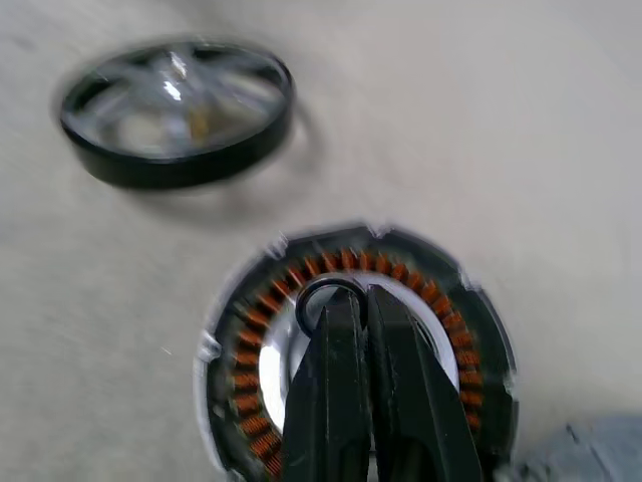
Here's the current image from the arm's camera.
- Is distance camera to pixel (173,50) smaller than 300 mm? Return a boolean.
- true
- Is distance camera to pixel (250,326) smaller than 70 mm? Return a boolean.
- false
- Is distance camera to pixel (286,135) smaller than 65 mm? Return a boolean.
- false
